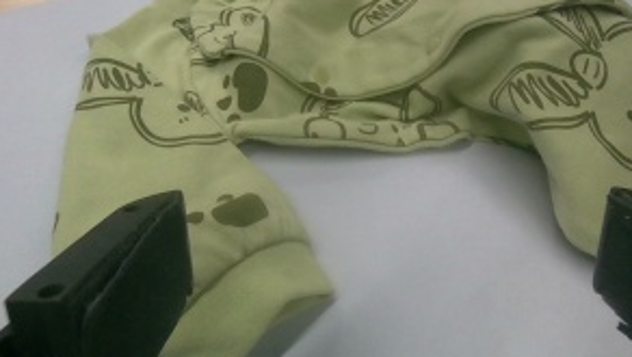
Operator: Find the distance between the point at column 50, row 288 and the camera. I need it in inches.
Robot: Approx. 2.6 inches.
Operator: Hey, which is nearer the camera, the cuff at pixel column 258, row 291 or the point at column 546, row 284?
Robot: The cuff at pixel column 258, row 291.
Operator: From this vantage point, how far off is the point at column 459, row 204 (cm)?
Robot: Approx. 19.6 centimeters.
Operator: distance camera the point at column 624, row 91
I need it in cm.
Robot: Approx. 18.6 centimeters.
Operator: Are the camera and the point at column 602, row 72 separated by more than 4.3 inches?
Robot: Yes.
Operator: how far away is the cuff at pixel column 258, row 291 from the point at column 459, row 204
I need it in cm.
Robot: Approx. 9.7 centimeters.
